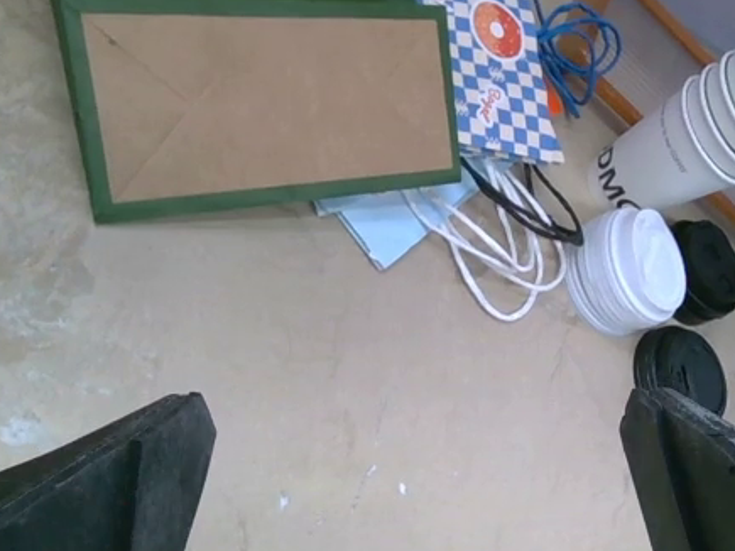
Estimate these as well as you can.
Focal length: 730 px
The white lid at 631,269 lies at roughly 0.49 m from the camera.
The camera sees the surface at 402,10 at a depth of 0.42 m.
The camera sees the surface at 392,281 at a depth of 0.45 m.
From the camera's viewpoint, the farther of the surface at 451,315 and the surface at 48,526 is the surface at 451,315.
The image puts the surface at 473,381 at a depth of 0.46 m.
Taking depth into account, the white lid at 631,269 and the surface at 624,548 are 0.19 m apart.
The depth of the surface at 624,548 is 0.48 m.
From where the picture was taken, the surface at 502,350 is about 0.48 m away.
